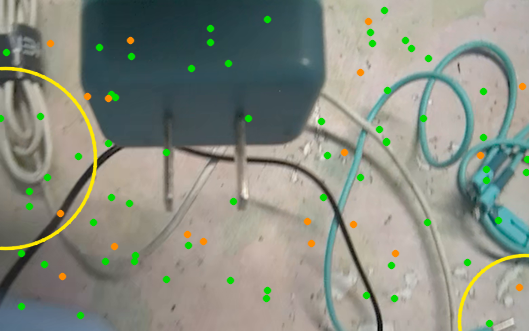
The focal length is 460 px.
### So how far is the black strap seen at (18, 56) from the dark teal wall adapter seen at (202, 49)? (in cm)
19.0

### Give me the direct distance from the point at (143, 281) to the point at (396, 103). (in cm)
17.3

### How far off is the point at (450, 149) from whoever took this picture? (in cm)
28.6

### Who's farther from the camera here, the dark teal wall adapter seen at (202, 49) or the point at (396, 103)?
point at (396, 103)

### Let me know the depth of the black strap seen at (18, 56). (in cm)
22.5

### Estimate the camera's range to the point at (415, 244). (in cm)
27.7

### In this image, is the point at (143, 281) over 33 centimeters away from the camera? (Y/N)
N.

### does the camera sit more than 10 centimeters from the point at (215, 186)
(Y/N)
Y.

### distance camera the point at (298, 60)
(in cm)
7.8

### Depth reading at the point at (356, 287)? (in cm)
26.7

